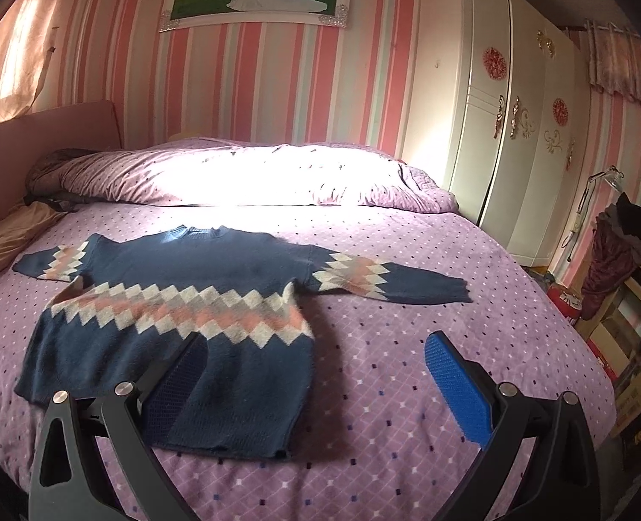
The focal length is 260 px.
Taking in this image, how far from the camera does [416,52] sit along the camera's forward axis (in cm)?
137.6

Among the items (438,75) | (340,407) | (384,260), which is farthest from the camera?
(438,75)

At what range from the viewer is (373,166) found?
1147 millimetres

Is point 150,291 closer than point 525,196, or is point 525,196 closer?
point 150,291

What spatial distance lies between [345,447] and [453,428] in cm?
15.5

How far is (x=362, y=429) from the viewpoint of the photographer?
0.282 metres

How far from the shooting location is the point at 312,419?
0.965 feet

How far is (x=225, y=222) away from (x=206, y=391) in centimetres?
58.7

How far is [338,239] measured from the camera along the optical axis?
757mm

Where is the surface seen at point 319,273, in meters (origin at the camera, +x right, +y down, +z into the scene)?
(-0.003, 0.027, 0.543)

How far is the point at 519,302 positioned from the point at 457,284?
0.658 ft

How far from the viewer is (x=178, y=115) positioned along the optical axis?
4.856ft

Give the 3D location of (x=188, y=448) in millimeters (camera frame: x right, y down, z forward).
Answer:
(-151, 220, 220)

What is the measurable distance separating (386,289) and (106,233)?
85.0 cm

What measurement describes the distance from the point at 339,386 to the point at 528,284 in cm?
67.8

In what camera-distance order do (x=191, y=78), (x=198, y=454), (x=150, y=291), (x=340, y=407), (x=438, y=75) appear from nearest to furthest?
(x=198, y=454) < (x=340, y=407) < (x=150, y=291) < (x=438, y=75) < (x=191, y=78)

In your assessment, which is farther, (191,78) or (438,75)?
(191,78)

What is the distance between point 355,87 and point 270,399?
1877mm

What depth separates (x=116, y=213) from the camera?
0.759m

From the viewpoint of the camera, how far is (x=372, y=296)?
1.742ft

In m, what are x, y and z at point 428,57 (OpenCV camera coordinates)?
(0.723, -1.340, 1.249)

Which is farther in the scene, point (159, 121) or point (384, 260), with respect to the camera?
point (159, 121)

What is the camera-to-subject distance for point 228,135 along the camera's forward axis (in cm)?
162.4
